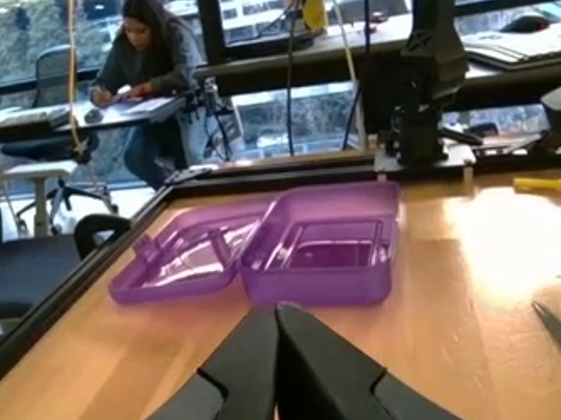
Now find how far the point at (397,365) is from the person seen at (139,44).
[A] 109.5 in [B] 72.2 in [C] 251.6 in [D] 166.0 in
[A] 109.5 in

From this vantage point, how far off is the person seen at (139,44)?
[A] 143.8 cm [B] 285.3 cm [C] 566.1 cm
[B] 285.3 cm

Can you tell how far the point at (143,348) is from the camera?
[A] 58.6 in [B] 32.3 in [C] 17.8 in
[C] 17.8 in

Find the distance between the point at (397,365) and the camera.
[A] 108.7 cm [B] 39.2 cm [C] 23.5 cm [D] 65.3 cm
[B] 39.2 cm

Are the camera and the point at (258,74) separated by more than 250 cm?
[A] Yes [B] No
[B] No

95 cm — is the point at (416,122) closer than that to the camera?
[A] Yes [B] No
[A] Yes

